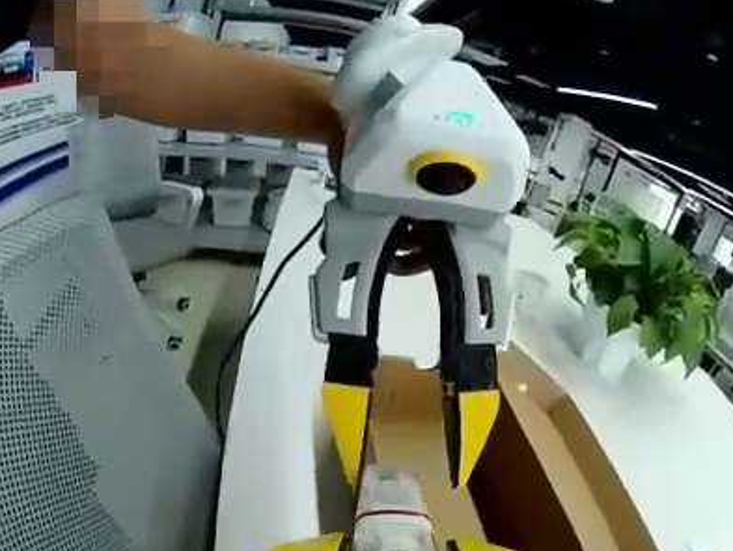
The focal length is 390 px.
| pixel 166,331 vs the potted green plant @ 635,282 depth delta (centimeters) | 108.7 |
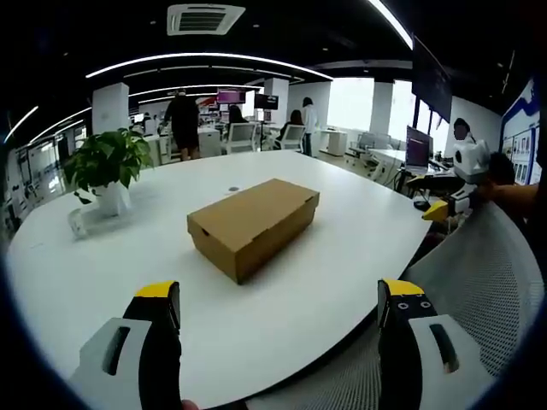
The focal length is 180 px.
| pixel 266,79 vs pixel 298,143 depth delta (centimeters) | 260.4 |
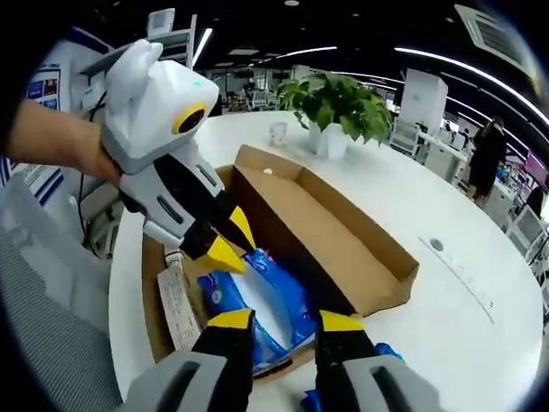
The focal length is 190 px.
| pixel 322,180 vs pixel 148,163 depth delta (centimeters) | 24.0 |
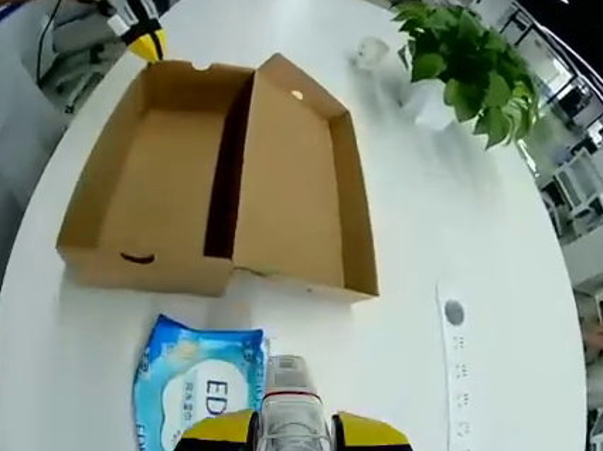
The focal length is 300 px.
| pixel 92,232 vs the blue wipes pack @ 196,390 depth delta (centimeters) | 5.0 |
